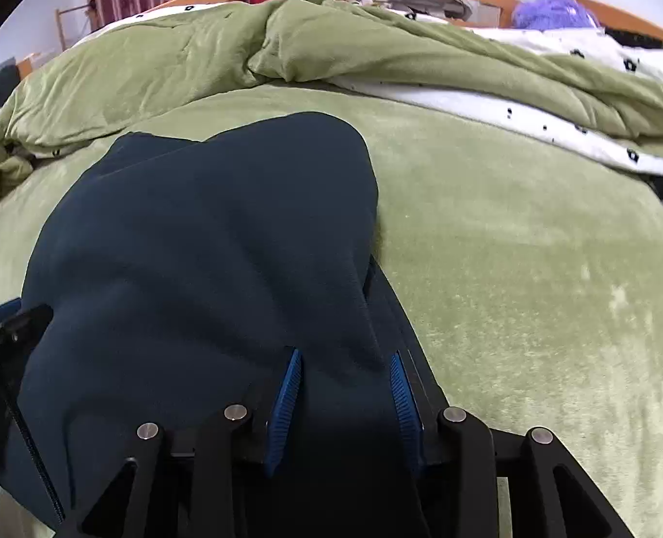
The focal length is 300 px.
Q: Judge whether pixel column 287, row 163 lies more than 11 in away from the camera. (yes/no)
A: no
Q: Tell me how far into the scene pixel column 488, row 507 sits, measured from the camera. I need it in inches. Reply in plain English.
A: Seen from the camera, pixel column 488, row 507 lies at a depth of 1.5 in.
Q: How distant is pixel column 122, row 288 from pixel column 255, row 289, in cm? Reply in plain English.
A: Between pixel column 255, row 289 and pixel column 122, row 288, the distance is 6.6 cm.
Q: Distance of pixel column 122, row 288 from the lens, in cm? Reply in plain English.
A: Pixel column 122, row 288 sits 11.5 cm from the camera.
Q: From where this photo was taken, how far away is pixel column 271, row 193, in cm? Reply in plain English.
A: The z-distance from the camera to pixel column 271, row 193 is 15.6 cm.
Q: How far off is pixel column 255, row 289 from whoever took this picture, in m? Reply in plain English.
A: The camera is separated from pixel column 255, row 289 by 0.129 m.
